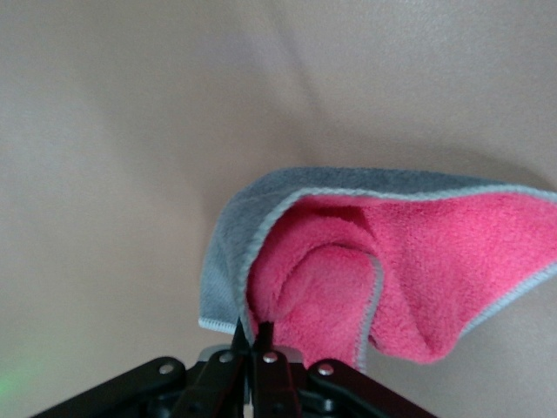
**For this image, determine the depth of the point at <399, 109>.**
Looks like 15.7 cm.

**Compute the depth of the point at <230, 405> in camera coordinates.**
Estimated at 9.8 cm.

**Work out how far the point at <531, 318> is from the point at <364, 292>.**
About 8.4 cm.

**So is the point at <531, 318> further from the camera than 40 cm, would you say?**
no

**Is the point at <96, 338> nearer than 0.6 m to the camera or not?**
yes

